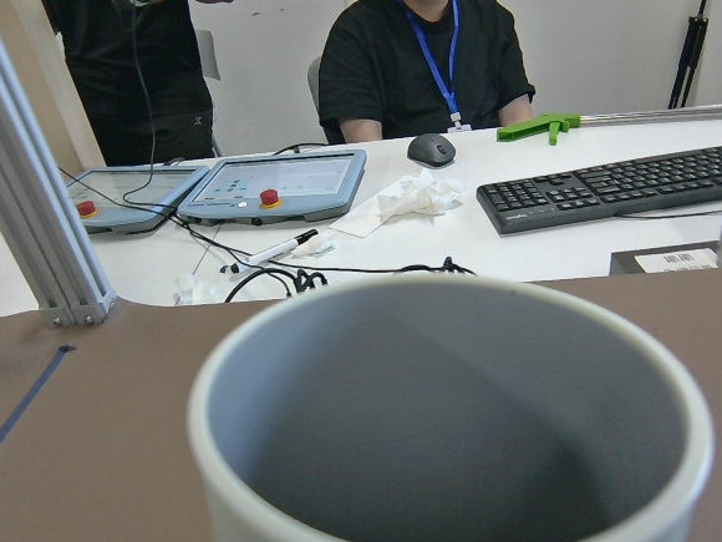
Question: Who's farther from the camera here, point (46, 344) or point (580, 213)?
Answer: point (580, 213)

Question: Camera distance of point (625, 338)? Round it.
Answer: about 11cm

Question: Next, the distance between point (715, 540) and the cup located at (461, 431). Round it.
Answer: about 27cm

